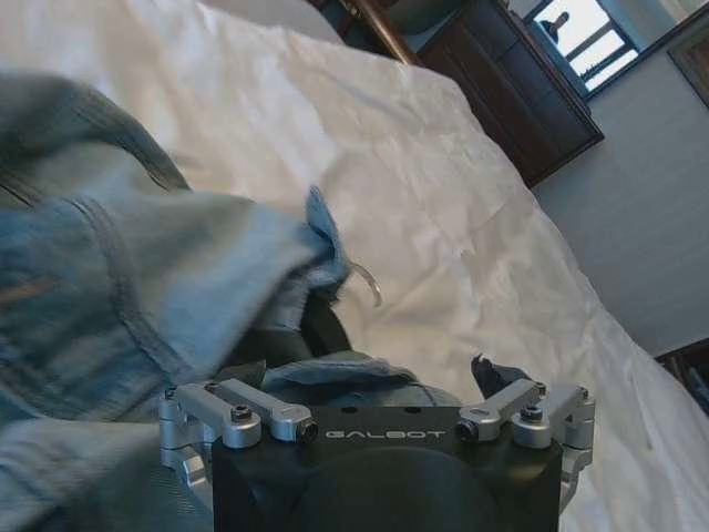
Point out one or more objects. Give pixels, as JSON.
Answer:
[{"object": "thin wire hook", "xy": [371, 284]}]

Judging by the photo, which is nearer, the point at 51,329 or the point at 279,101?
the point at 51,329

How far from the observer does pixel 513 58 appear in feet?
8.714

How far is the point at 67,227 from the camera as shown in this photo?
0.220m

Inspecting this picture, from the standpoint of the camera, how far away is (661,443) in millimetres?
898

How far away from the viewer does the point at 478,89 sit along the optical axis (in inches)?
110.32

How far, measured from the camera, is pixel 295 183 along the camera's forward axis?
479 mm

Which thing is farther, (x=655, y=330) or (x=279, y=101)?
(x=655, y=330)

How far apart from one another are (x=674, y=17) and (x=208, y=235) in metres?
3.454

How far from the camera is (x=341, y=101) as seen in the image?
2.277 ft

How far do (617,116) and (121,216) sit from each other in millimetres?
3408

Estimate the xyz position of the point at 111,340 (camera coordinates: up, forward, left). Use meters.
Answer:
(-0.038, 0.228, 0.125)

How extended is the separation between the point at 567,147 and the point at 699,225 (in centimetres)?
108.0

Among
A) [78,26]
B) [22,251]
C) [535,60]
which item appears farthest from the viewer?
[535,60]

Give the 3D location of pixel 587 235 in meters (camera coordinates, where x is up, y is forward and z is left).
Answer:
(0.251, 3.145, -1.748)

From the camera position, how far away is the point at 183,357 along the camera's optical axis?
0.788 ft

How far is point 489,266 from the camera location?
2.551 ft

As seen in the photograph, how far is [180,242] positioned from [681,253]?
3.558 metres
